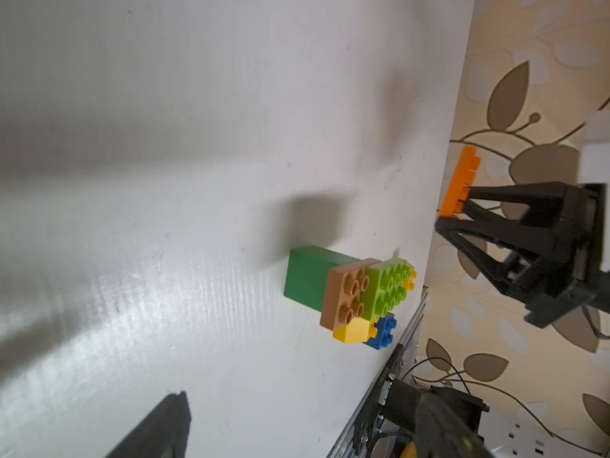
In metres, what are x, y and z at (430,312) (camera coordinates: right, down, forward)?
(0.318, 0.199, 0.744)

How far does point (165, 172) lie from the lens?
11.4cm

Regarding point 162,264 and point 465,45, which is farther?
point 465,45

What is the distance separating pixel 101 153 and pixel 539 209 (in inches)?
12.46

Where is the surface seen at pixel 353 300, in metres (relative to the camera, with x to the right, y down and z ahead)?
(0.029, 0.040, 0.176)

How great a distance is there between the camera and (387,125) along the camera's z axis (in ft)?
0.946

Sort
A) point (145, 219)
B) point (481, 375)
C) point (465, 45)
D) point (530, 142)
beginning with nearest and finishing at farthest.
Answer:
point (145, 219), point (465, 45), point (530, 142), point (481, 375)

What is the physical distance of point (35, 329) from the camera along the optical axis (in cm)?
8.9

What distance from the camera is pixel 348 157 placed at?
0.234 meters

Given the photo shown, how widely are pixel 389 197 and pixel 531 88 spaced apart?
16.89 inches

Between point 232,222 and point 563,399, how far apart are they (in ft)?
2.739

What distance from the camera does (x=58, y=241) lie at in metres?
0.090

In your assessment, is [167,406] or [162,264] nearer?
[167,406]

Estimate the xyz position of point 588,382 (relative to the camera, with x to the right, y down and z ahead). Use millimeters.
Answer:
(577, 294, 593)

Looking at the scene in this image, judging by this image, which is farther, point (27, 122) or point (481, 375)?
point (481, 375)

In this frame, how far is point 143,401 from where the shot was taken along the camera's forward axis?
4.92 inches

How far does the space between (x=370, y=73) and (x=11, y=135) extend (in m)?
0.225

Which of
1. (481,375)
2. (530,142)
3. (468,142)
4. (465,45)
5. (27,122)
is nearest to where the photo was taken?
(27,122)

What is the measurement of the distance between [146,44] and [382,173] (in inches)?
9.55

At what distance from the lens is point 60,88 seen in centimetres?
8.4

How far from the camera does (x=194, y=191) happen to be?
125 millimetres

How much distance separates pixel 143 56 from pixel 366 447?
53.7 centimetres

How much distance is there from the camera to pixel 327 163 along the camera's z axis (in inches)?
8.25
